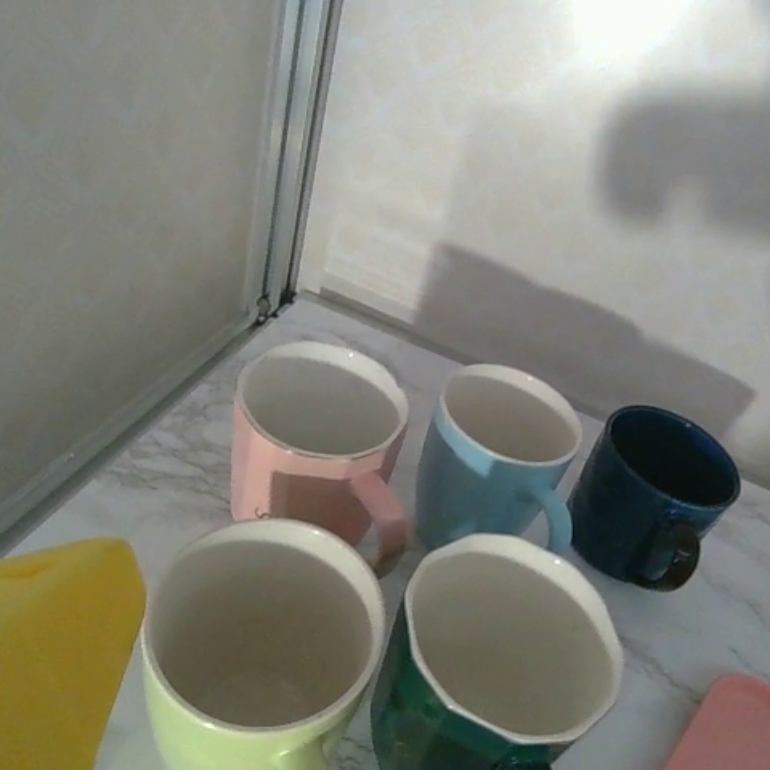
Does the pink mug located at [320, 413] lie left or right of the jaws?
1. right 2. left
2
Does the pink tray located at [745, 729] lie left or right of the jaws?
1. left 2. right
2
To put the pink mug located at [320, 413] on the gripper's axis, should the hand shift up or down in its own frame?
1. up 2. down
2
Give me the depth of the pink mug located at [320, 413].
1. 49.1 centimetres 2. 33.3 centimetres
2
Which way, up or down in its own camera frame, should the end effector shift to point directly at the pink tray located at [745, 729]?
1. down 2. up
1
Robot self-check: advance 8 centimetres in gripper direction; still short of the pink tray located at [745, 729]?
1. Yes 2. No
1
